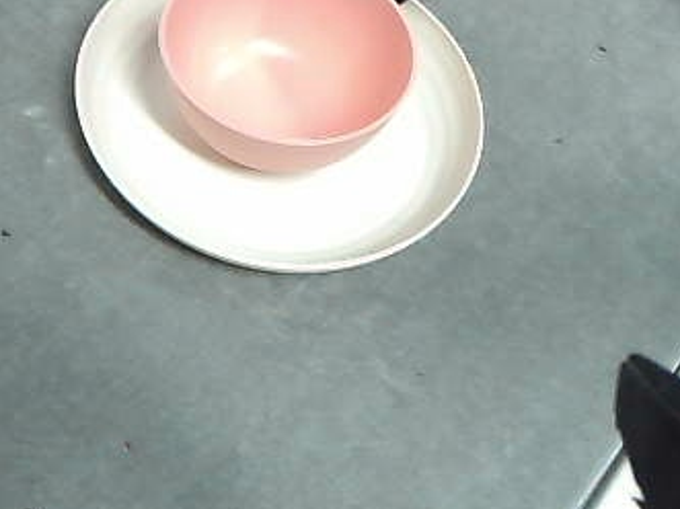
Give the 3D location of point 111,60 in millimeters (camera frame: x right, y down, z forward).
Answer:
(-112, -96, 448)

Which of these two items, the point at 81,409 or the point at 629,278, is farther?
the point at 629,278

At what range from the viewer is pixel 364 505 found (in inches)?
15.09

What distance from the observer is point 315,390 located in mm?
402

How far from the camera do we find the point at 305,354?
0.410m

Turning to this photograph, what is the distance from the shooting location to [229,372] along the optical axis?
1.304 ft

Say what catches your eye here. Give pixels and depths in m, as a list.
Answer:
- bowl (284,62): 0.479 m
- plate (222,212): 0.427 m

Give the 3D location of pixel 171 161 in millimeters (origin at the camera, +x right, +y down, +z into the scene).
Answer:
(-80, -44, 435)

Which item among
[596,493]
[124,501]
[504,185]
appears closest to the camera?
[124,501]

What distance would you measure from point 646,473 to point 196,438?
11.13 inches

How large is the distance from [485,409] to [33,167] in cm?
23.1

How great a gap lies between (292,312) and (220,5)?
6.18 inches

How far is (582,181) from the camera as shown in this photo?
491 millimetres

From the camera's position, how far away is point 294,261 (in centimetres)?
41.8

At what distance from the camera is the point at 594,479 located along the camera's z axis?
411 millimetres

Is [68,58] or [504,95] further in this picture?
[504,95]

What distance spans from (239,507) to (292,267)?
10.1cm

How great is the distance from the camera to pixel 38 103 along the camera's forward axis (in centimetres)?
44.4
